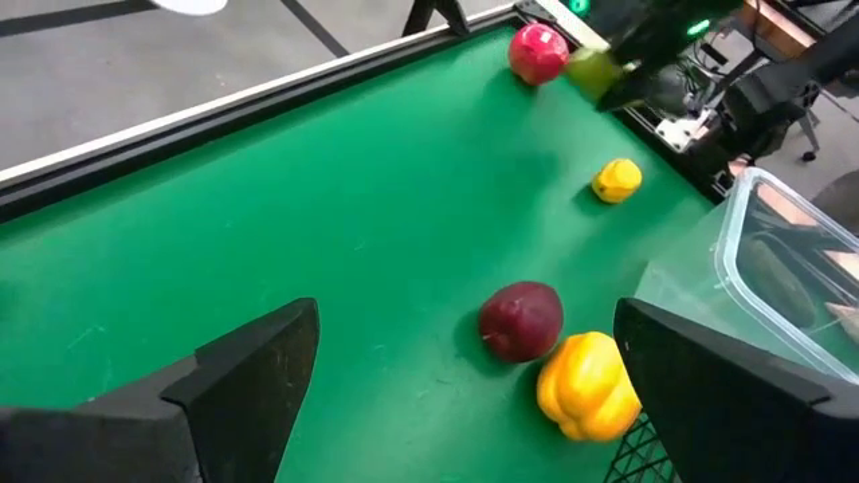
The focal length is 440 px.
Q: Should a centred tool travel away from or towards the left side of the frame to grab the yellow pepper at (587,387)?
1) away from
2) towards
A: 1
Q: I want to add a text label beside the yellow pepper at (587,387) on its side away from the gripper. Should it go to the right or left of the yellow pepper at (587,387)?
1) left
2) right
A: 2
